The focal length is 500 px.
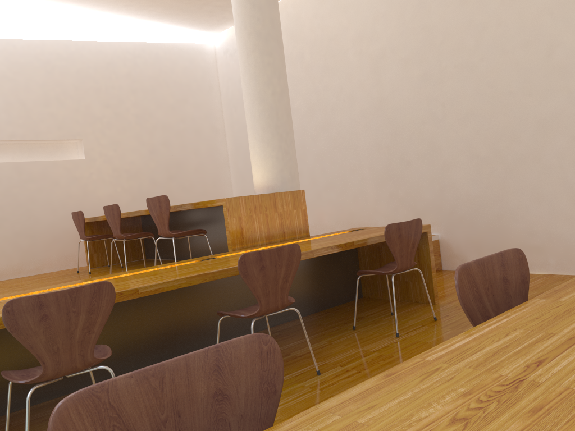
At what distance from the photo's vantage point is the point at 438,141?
16.5 feet

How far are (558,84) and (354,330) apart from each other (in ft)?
8.88

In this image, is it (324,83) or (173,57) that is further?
(173,57)

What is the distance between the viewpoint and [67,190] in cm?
634

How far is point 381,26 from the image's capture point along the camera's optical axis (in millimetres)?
5407

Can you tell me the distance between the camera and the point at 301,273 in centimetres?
387

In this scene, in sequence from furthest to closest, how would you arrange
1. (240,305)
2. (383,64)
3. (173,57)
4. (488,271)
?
(173,57) > (383,64) > (240,305) > (488,271)

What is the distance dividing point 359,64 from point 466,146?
1.66 metres

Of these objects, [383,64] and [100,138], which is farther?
[100,138]

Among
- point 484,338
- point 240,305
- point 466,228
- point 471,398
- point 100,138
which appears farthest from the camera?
point 100,138

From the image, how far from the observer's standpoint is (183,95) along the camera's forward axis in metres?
7.47

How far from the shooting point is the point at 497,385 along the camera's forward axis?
75 centimetres

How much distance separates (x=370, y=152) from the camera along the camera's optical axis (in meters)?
5.72

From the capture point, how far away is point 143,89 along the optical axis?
706cm

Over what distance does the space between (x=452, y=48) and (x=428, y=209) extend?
1.60 metres

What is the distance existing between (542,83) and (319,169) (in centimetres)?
283

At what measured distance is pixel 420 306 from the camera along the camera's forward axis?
375 centimetres

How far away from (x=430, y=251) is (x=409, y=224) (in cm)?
68

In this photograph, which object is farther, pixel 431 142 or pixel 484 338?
pixel 431 142

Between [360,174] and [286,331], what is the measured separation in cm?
285

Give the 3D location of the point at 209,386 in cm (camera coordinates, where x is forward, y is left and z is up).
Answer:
(80, 13, -28)

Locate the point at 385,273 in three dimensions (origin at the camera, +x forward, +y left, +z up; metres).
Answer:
(3.13, -0.62, -0.36)

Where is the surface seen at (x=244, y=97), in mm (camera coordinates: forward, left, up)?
(4541, 392, 1078)
